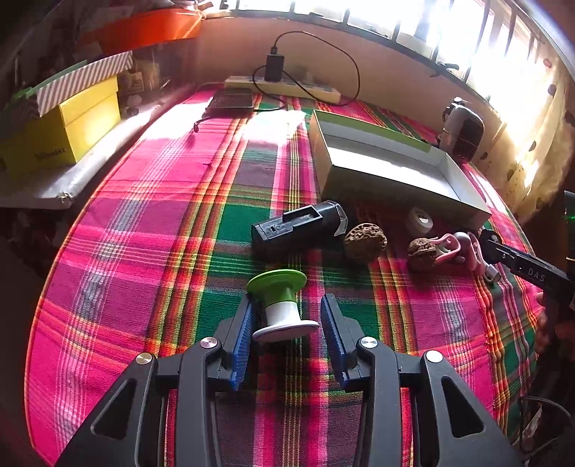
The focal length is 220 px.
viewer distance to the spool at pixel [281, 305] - 0.108 m
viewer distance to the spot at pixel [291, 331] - 0.098 m
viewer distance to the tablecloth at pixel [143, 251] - 0.136 m
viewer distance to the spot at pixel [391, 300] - 0.144 m
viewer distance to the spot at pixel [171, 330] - 0.109 m
